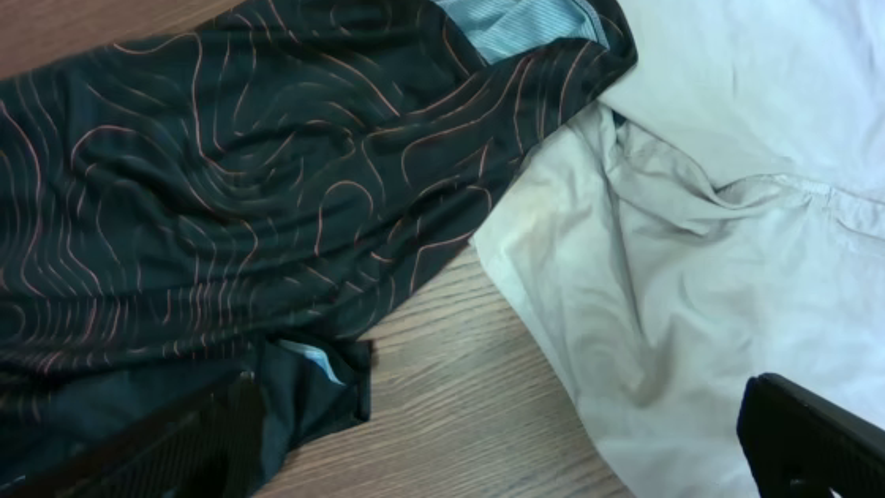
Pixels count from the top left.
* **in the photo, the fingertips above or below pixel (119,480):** Above.
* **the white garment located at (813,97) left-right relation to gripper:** Right.
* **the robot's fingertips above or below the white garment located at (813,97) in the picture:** Below.
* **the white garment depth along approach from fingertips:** 25 centimetres.
